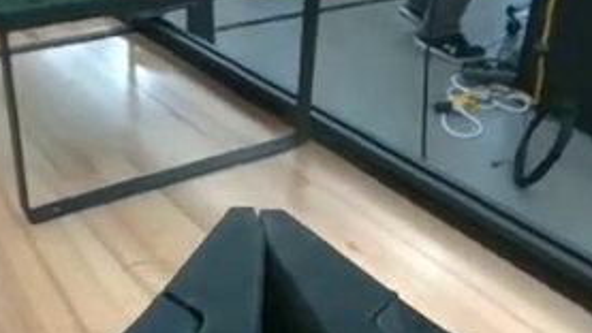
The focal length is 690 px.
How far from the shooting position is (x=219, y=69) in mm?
614

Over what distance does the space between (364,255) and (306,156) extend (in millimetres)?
118

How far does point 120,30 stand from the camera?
2.377ft

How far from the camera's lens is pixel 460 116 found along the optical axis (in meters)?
2.623

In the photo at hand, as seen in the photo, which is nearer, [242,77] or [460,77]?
[242,77]

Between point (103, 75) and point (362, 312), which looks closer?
point (362, 312)

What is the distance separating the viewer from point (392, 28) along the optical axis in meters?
3.423

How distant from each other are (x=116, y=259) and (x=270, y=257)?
31.8cm

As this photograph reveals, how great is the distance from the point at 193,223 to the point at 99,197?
0.214 feet

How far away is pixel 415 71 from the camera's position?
295.2 cm

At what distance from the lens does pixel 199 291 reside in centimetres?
7.5

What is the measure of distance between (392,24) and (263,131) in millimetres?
3071

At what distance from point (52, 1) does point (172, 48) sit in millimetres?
318

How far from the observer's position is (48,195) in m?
0.437

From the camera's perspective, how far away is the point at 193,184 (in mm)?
465

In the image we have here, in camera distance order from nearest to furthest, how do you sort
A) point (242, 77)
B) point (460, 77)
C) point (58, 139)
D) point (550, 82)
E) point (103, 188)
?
1. point (103, 188)
2. point (58, 139)
3. point (242, 77)
4. point (550, 82)
5. point (460, 77)

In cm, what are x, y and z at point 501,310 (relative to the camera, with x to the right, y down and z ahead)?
(10.3, 7.3, 37.9)

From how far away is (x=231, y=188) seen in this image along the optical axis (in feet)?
1.519

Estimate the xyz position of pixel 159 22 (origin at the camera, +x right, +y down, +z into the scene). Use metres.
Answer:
(-0.146, -0.153, 0.714)

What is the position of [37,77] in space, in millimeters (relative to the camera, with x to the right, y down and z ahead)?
(-236, -81, 604)

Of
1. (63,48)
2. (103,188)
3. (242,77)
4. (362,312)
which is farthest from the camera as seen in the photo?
(63,48)

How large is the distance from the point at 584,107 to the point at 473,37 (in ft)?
3.458
